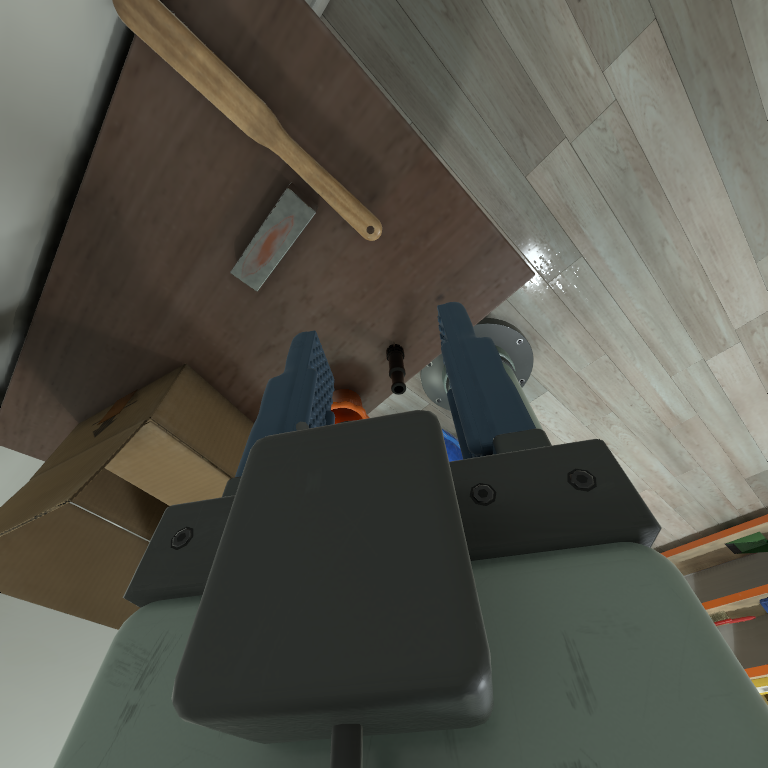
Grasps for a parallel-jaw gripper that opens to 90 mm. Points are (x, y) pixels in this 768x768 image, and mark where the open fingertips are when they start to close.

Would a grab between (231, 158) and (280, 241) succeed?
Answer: No

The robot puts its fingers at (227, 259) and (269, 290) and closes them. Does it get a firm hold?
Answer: No

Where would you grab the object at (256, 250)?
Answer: [[252, 220], [296, 254]]

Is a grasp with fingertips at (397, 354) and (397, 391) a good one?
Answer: Yes

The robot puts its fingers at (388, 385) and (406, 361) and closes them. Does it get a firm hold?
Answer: Yes

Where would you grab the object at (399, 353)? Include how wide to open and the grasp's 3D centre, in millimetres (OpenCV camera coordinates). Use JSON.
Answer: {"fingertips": [[382, 374], [412, 371]], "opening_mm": 40, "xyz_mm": [18, -15, 478]}

